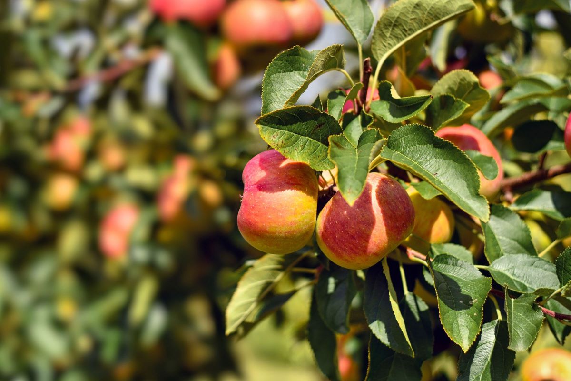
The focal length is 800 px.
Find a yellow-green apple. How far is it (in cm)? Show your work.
Location: (277, 203)
Opposite edges: (276, 151), (279, 254)
Size in the image = sqrt((279 - 276)^2 + (254 - 151)^2) = 103 px
Actual size ≈ 7.5 cm
Depth = focal length * actual size / size in the image = 800 * 7.5 / 103 = 58.3 cm
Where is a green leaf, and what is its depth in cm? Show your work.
Location: (438, 165)
Opposite edges: (393, 131), (488, 209)
Size in the image = sqrt((488 - 393)^2 + (209 - 131)^2) = 123 px
Actual size ≈ 8.2 cm
Depth = focal length * actual size / size in the image = 800 * 8.2 / 123 = 53.3 cm
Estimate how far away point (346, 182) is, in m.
0.510
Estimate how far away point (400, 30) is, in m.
0.626
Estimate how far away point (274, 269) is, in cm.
69.3
